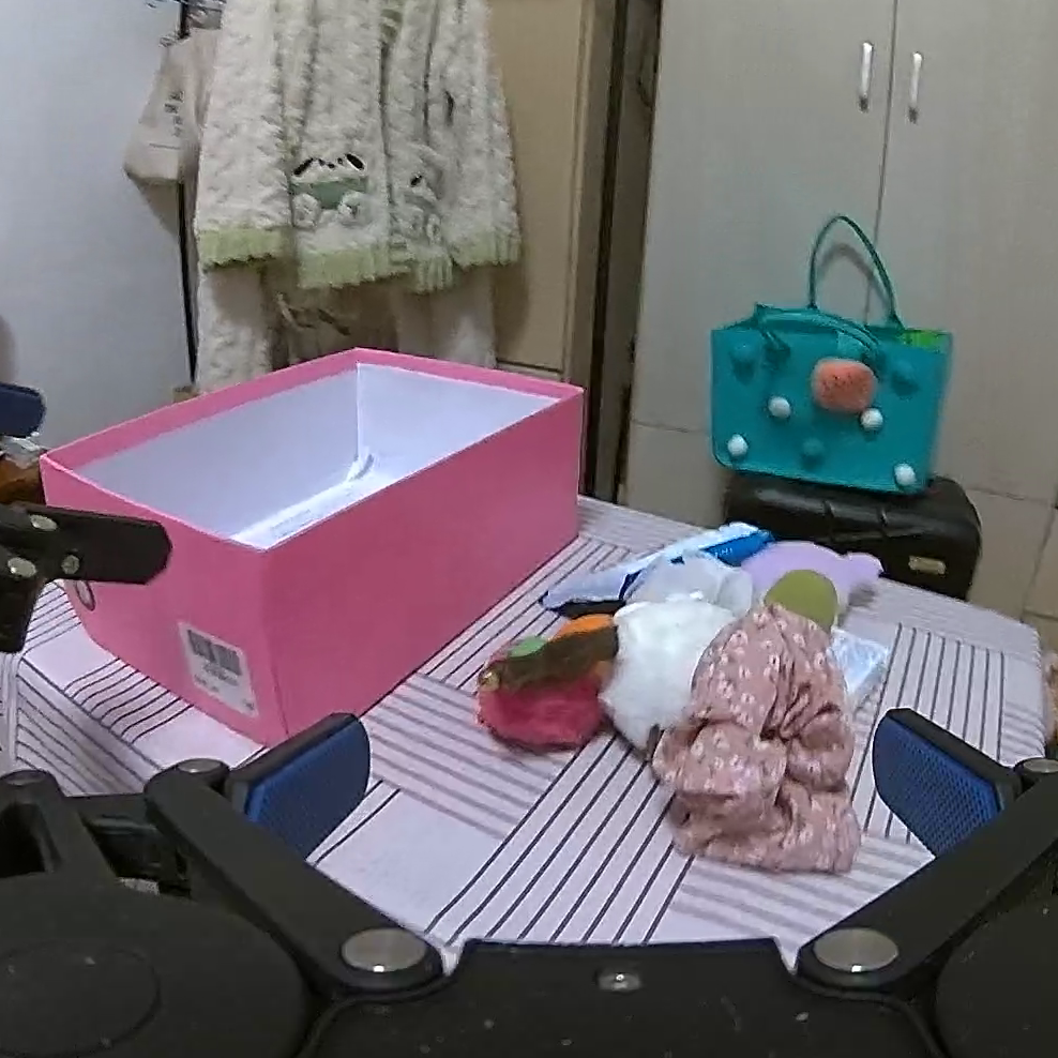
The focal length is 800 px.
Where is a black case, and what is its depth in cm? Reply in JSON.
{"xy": [856, 516], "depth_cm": 97.8}
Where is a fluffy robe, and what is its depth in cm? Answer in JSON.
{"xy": [351, 131], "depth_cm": 94.7}
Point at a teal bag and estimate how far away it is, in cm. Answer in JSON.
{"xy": [829, 409], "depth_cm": 95.7}
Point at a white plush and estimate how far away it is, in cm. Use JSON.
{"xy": [661, 655], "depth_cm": 32.6}
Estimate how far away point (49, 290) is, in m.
1.149
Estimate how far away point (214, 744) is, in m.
0.327
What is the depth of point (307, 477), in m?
0.556
